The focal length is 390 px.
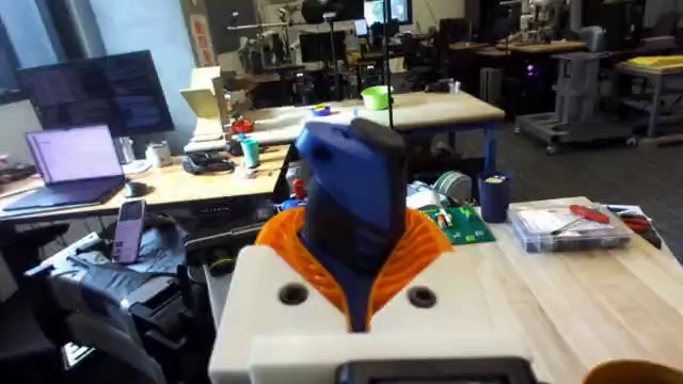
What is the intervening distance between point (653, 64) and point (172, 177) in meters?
3.83

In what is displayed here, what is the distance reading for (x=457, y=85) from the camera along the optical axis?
2.83 m

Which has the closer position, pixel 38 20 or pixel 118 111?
pixel 118 111

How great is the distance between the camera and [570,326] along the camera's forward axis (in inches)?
22.41

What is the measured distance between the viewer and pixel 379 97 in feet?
8.13

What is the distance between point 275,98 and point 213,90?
2027 millimetres

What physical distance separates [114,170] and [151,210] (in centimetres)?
41.3

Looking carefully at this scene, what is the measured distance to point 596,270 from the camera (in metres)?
0.68

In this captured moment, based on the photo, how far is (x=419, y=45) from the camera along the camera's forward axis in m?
5.52

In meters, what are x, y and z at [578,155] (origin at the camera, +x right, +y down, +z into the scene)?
(2.027, -0.272, 3.396)

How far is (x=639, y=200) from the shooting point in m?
2.54

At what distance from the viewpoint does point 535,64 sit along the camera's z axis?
4457mm

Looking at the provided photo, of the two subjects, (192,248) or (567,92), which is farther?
(567,92)

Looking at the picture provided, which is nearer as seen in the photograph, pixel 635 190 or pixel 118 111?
pixel 118 111

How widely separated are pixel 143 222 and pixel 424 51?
5294 mm

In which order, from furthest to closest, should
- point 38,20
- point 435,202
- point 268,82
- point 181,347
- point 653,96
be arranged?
point 268,82, point 653,96, point 38,20, point 435,202, point 181,347

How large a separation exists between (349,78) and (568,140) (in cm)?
235.7

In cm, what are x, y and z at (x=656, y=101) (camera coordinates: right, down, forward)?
(266.1, -72.6, 333.6)

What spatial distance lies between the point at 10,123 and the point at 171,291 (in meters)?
2.38

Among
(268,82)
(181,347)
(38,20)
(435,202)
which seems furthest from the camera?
(268,82)

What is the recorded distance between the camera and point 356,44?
5.01 m

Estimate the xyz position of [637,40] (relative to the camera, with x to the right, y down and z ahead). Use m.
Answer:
(2.646, -1.332, 3.537)

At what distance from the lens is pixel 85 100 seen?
173.2cm
